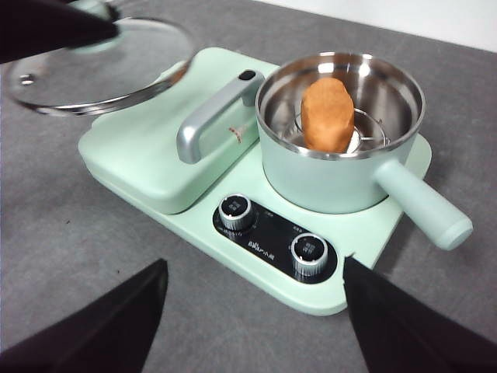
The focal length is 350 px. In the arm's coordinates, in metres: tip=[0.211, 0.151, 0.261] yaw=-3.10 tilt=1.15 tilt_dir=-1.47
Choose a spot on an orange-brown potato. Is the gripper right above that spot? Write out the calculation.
Orange-brown potato: pixel (326, 114)
Spot straight below the gripper: below the image
Error right in the image ≈ 0.056 m
Error up in the image ≈ 0.216 m
Image right, in the arm's axes = (cos(yaw), sin(yaw)) = (cos(-3.10), sin(-3.10)) = (-0.999, -0.042)
Image up, in the arm's axes = (-sin(yaw), cos(yaw)) = (0.042, -0.999)
Move = error right × image right + error up × image up = 0.056 × (-0.999, -0.042) + 0.216 × (0.042, -0.999) = (-0.047, -0.218) m
Target = tip + move = (0.211, 0.151) + (-0.047, -0.218) = (0.164, -0.067) m
Distance to move = √((-0.047)² + (-0.218)²) = 0.223 m
Lined up (within 0.02 m)? 0.223 ≥ 0.02, so no
